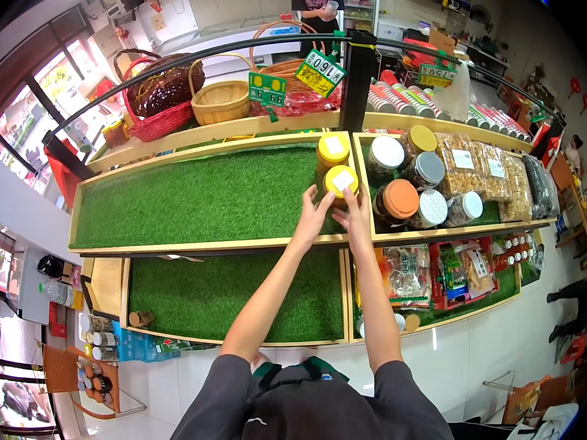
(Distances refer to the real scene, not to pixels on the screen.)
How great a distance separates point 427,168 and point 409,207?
117 mm

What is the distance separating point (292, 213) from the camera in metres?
0.637

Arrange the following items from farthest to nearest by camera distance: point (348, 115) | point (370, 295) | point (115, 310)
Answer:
point (115, 310) → point (348, 115) → point (370, 295)

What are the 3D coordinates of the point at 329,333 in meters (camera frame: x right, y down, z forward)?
(0.154, 0.473, 0.853)

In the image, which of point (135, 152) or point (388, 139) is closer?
point (388, 139)

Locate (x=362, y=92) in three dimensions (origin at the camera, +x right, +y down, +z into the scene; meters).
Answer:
(0.189, -0.347, 0.522)

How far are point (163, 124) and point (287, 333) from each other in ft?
3.202

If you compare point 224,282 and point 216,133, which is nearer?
point 216,133

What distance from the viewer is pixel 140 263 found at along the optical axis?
3.273ft

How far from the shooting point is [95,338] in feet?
2.171

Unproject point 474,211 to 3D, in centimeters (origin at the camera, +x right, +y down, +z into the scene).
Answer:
(48.4, -2.9, 45.9)

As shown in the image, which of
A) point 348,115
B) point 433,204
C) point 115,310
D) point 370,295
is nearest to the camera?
point 370,295

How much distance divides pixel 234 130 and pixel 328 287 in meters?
0.734

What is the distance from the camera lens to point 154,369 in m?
1.281

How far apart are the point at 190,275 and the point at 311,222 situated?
2.576ft

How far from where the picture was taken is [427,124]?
2.204 feet

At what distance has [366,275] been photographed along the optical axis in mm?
433

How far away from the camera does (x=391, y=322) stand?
0.397m

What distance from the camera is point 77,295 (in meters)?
1.407

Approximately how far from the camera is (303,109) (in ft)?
2.139

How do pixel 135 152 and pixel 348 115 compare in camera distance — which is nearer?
pixel 348 115

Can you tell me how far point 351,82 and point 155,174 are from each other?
0.707 m

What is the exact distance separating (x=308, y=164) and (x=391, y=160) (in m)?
0.246
